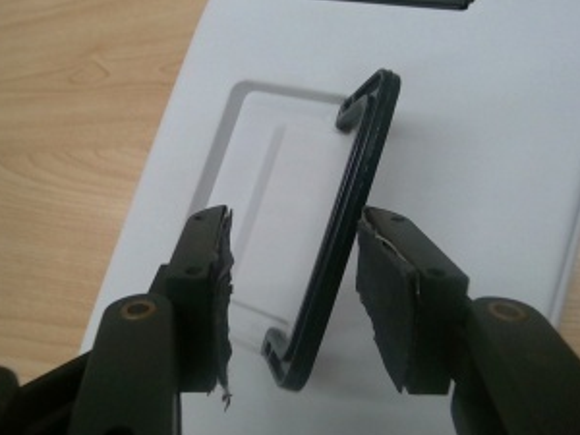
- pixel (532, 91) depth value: 16.5cm
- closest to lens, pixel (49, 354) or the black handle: the black handle
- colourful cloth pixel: can't see any colourful cloth
